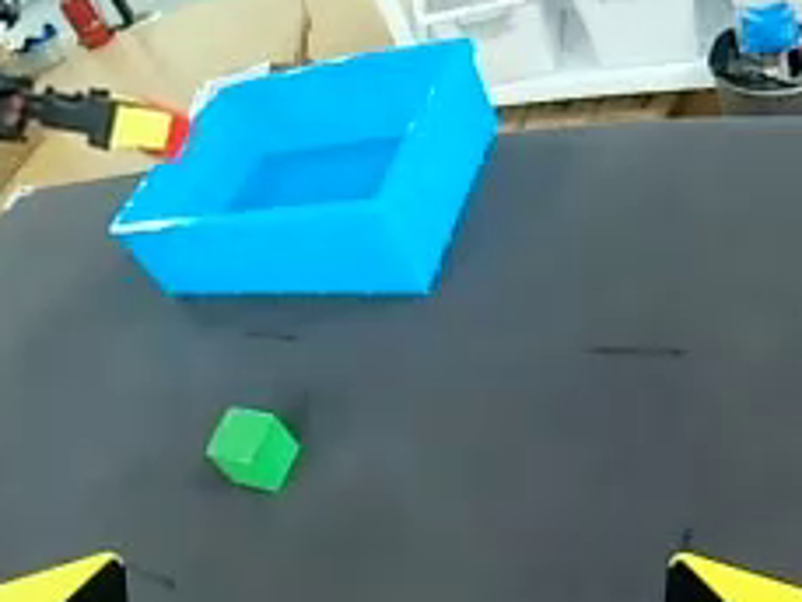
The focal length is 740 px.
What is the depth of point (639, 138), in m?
0.444
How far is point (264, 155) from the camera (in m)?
0.596
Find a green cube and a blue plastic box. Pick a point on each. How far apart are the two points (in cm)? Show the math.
Green cube: pixel (253, 446), depth ≈ 35.1 cm
Blue plastic box: pixel (323, 176), depth ≈ 54.5 cm
Difference across the image ≈ 16.7 cm
Depth difference = 54.5 − 35.1 = 19.4 cm
Total distance = √(difference across the image² + depth difference²) = √(16.7² + 19.4²) = 25.6 cm
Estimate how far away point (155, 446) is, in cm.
42.0
